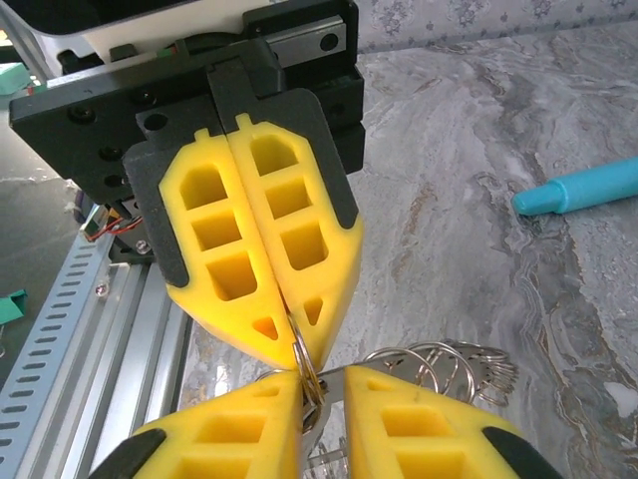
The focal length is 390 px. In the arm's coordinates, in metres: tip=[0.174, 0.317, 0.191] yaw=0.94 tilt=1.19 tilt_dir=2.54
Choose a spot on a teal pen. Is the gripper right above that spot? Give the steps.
Teal pen: at (592, 187)
Spot straight below the gripper: (324, 387)
Error right in the image ≈ 0.223 m
Error up in the image ≈ 0.216 m
Image right, in the arm's axes = (cos(yaw), sin(yaw)) = (cos(0.94), sin(0.94)) = (0.590, 0.808)
Image up, in the arm's axes = (-sin(yaw), cos(yaw)) = (-0.808, 0.590)
Move = error right × image right + error up × image up = 0.223 × (0.590, 0.808) + 0.216 × (-0.808, 0.590) = (-0.043, 0.308) m
Target = tip + move = (0.174, 0.317) + (-0.043, 0.308) = (0.131, 0.625) m
Distance to move = √((-0.043)² + 0.308²) = 0.311 m
Lined up (within 0.02 m)? 0.311 ≥ 0.02, so no
